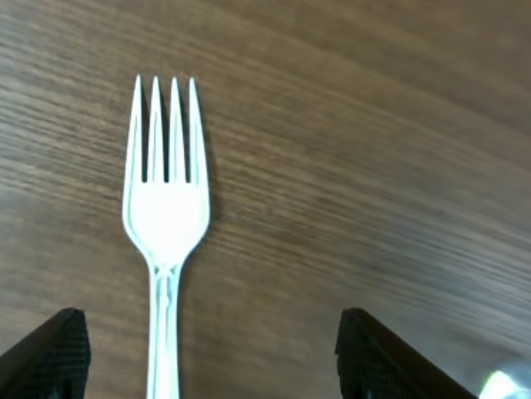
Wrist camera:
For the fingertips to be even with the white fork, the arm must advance 6 centimeters.
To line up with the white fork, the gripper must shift left.
